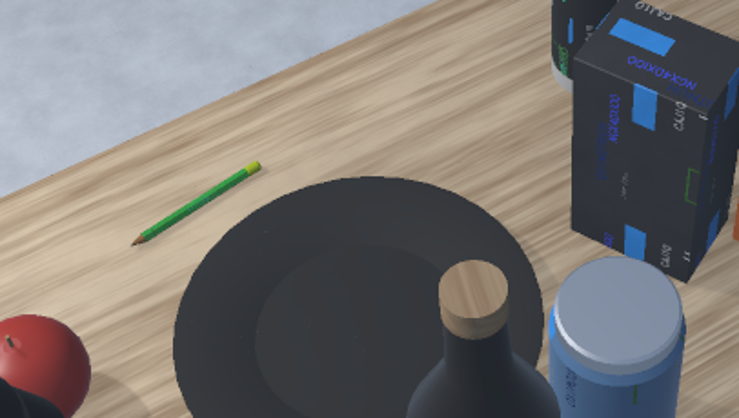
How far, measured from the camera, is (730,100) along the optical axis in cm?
87.6

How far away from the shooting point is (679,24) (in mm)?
887

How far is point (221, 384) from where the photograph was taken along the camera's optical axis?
0.962 m

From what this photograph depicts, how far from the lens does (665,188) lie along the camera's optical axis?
91.8 cm

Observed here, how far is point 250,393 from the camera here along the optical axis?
0.959 m

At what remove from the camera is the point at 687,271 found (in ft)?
3.187

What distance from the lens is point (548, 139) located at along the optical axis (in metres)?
1.070

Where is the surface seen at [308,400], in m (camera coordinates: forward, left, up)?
(0.957, 0.038, -0.122)

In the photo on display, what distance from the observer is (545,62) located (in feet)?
3.658

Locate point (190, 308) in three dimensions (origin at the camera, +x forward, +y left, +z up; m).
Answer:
(0.996, 0.117, -0.065)

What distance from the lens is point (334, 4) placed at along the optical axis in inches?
92.58

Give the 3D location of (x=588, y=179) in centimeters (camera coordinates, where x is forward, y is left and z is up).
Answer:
(96.1, -14.3, 1.9)
